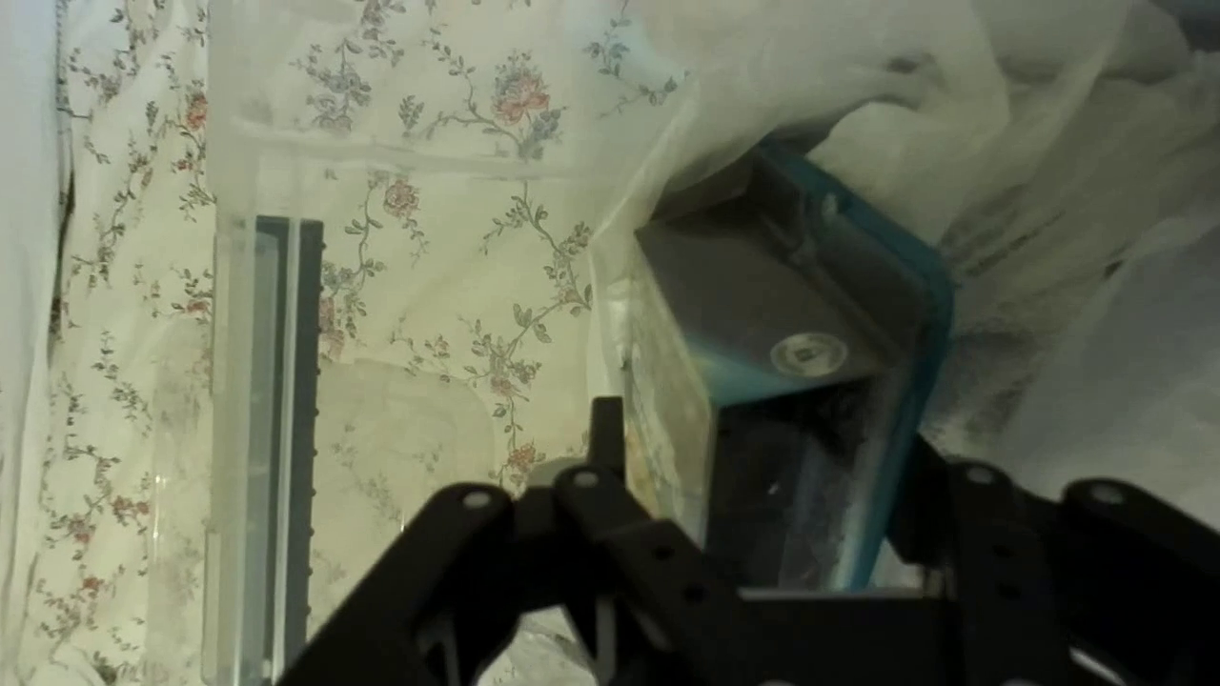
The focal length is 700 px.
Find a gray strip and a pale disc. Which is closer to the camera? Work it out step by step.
Gray strip: pixel (306, 382), depth ≈ 18.2 cm
Pale disc: pixel (808, 354), depth ≈ 13.8 cm
Comparison: 13.8 < 18.2
Closer: pale disc
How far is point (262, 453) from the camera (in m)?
0.171
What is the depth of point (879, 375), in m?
0.131
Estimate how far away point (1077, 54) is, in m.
0.148
